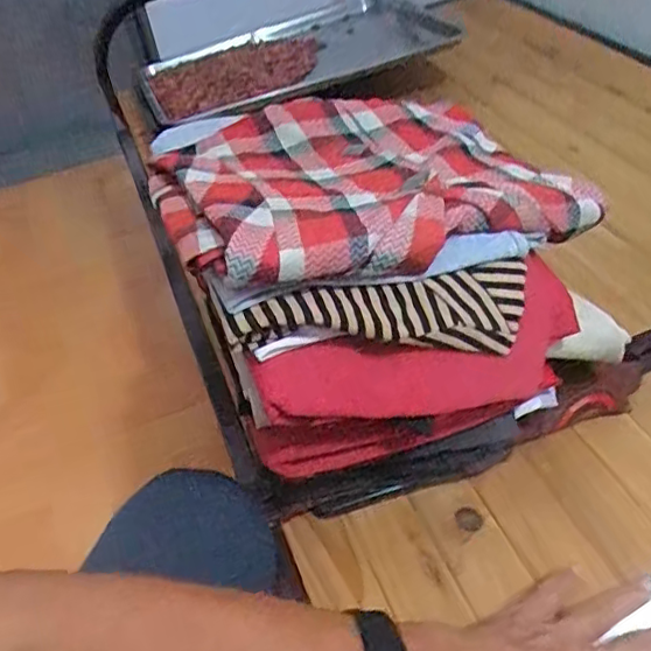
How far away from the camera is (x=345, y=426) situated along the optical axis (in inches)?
17.01

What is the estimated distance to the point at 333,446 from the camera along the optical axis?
0.445 m

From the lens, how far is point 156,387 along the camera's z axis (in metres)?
1.178

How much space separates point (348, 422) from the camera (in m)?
0.428

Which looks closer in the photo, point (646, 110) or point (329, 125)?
point (329, 125)

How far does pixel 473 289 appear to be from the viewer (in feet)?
1.396

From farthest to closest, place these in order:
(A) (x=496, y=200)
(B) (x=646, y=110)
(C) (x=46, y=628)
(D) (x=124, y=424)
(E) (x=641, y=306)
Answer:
(D) (x=124, y=424) → (B) (x=646, y=110) → (E) (x=641, y=306) → (A) (x=496, y=200) → (C) (x=46, y=628)

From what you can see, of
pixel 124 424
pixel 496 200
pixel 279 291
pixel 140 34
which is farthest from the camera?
pixel 140 34

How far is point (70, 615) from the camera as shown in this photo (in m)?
0.275

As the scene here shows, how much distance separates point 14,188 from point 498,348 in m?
1.739

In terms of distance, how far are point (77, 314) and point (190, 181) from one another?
1149 mm

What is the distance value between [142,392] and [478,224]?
35.37 inches

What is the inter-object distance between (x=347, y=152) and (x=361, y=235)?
0.149 metres

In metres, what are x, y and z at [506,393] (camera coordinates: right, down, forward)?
(0.119, 0.045, 0.444)

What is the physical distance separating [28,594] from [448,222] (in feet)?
0.985

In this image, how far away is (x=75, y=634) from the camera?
0.272 metres

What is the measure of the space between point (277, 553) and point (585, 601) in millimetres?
228

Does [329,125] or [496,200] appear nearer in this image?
[496,200]

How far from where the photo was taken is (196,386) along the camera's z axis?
113.7 centimetres

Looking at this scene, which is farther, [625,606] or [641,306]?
[641,306]

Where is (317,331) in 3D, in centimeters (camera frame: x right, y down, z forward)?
(-0.5, 0.4, 40.4)

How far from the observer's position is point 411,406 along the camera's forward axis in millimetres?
415

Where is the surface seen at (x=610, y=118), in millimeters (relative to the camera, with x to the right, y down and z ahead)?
(414, -301, 979)
